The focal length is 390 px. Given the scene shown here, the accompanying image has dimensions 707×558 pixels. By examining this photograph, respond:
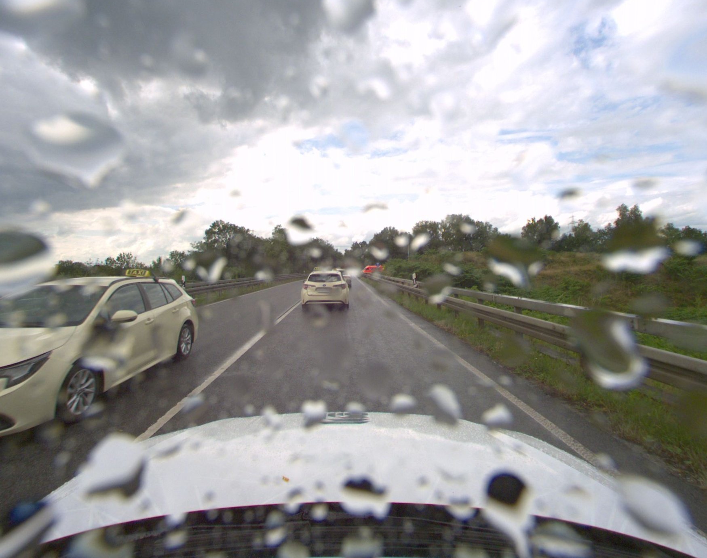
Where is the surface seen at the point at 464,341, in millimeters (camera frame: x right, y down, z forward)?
(2248, 1270, 8245)

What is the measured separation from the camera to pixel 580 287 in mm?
57221

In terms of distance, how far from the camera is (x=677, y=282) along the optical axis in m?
66.0

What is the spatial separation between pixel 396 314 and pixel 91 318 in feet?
30.6

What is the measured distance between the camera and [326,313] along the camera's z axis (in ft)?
44.0

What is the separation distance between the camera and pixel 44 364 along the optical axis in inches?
158

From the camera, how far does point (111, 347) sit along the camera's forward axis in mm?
4452

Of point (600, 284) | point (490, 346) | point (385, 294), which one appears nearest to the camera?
point (490, 346)

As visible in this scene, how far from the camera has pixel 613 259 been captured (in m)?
70.3

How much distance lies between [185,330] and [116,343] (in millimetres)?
2002

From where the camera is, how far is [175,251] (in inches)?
2917

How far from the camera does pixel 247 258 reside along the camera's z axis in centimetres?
7378

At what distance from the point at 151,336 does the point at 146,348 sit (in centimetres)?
24

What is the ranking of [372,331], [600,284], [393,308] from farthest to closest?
[600,284], [393,308], [372,331]

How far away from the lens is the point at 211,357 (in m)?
6.62

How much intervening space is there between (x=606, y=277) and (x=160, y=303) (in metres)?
75.5

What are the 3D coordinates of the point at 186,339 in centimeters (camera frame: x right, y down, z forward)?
(-287, 103, 658)

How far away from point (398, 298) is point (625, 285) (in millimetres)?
61236

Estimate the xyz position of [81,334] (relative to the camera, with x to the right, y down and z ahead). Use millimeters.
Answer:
(-3125, 625, 4332)

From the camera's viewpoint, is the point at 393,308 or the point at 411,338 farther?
the point at 393,308

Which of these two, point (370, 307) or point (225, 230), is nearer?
point (370, 307)

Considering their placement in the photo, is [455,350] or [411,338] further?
[411,338]

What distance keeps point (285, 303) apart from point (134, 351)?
12278 millimetres
